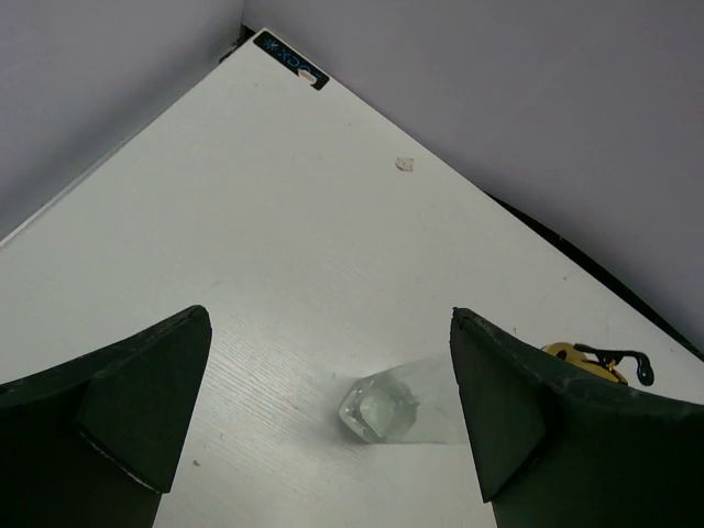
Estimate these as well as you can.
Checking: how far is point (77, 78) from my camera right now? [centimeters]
38.9 cm
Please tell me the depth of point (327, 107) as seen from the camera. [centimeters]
57.9 cm
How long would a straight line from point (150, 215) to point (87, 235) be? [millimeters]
61 mm
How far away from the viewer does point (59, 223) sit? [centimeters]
40.6 cm
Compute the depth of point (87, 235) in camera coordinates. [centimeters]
41.1 cm
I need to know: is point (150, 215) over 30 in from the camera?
no
